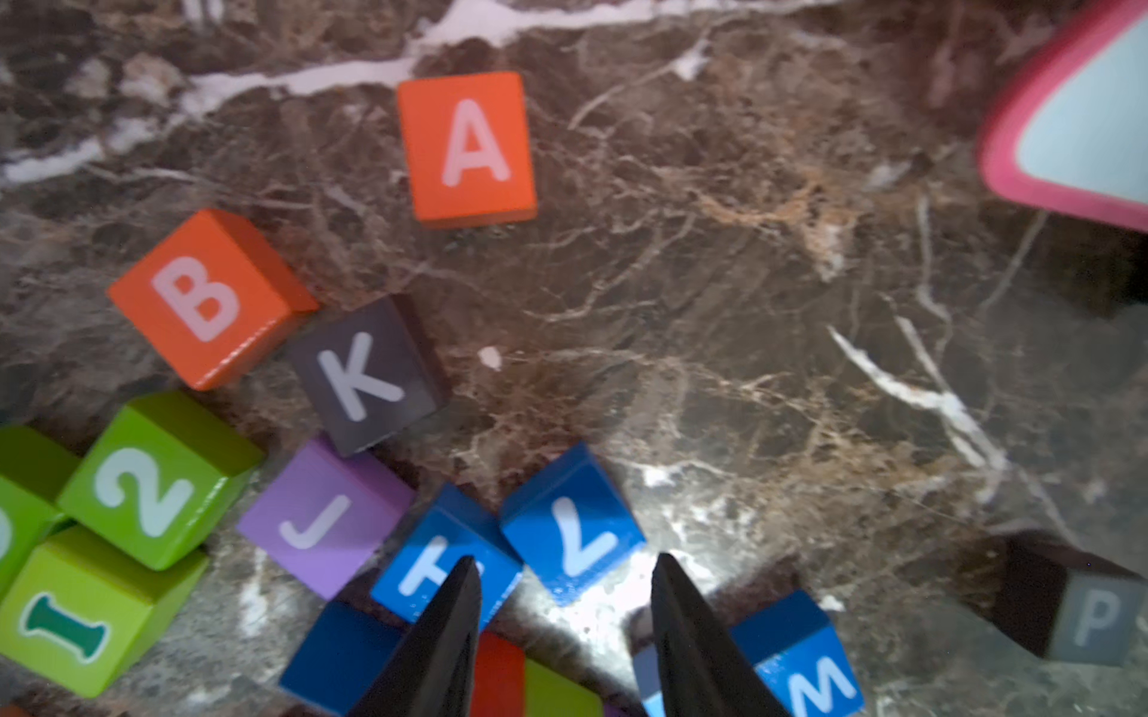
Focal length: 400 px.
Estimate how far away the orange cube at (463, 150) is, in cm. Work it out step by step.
True span ≈ 2.9 cm
Edges: (406, 157), (528, 143)
Apparent span = √((528 - 406)² + (157 - 143)²) = 123 px
Distance = focal length · true span / apparent span = 400 · 2.9 / 123 = 9.4 cm
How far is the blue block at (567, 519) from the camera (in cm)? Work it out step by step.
True span ≈ 3.2 cm
Edges: (534, 476), (608, 571)
Apparent span = √((608 - 534)² + (571 - 476)²) = 120 px
Distance = focal length · true span / apparent span = 400 · 3.2 / 120 = 10.7 cm
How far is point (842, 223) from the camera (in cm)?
12.2
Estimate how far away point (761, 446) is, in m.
0.127
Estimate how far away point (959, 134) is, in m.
0.122
